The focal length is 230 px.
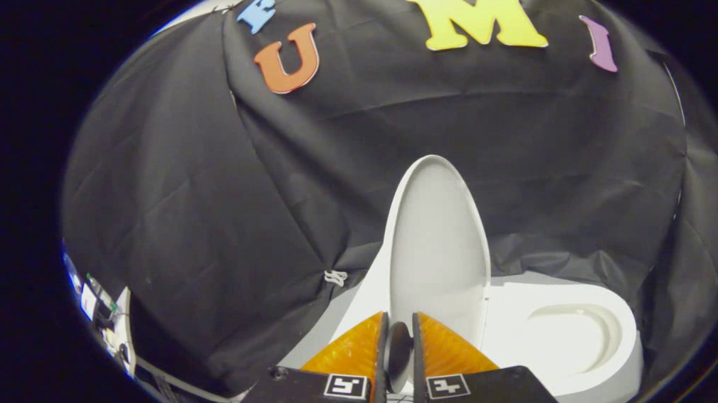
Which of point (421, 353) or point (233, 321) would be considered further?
point (233, 321)

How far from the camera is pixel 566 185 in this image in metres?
0.667

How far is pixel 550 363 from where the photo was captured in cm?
29.2

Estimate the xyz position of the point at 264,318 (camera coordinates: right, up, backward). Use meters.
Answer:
(-0.585, -0.727, -1.069)

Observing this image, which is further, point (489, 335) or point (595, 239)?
point (595, 239)

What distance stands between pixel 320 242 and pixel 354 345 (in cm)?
128.3

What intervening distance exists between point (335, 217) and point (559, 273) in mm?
1314

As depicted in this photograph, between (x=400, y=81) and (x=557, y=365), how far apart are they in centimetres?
117.9

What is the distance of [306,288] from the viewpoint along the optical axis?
1254 millimetres

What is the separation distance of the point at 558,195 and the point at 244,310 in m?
1.693

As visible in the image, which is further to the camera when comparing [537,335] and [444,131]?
[444,131]

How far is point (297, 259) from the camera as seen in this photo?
125.7cm

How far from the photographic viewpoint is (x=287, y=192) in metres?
1.214

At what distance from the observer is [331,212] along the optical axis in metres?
1.284

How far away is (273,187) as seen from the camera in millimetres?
1152

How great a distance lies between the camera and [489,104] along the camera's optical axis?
0.634 metres

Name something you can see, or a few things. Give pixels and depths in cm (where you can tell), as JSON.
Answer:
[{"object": "seat", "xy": [514, 323], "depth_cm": 36.2}, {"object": "small dark rounded knob", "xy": [397, 352]}, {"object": "black cloth wall", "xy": [212, 199], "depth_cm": 93.8}, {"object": "small square marker", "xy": [346, 386], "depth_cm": 5.7}, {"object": "small white tie", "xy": [334, 277]}, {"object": "toilet lid", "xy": [437, 249]}]

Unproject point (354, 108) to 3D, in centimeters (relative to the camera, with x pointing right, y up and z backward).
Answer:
(-3.4, 43.6, -86.5)
